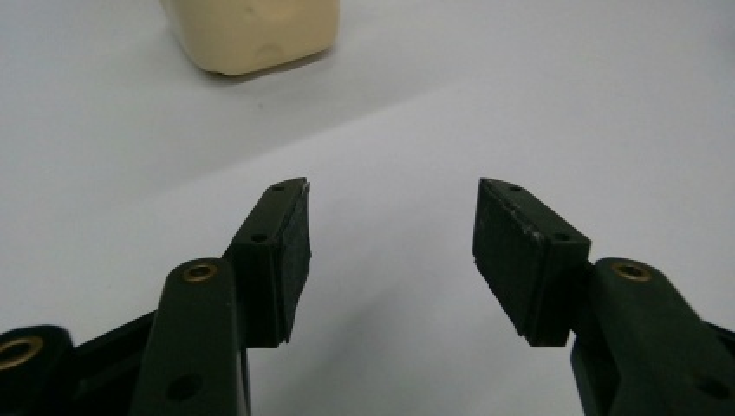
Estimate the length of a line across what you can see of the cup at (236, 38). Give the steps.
Actual span ≈ 7.9 cm
Edges: (177, 38), (335, 38)
Span in the image = 335 - 177 = 158 px
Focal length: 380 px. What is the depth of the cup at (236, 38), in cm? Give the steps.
Depth = focal length * actual span / span in the image = 380 * 7.9 / 158 = 19.0 cm
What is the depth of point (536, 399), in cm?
12.1
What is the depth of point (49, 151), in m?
0.16
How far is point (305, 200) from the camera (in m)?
0.11
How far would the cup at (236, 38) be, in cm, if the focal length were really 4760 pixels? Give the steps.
Depth = focal length * actual span / span in the image = 4760 * 7.9 / 158 = 238.0 cm
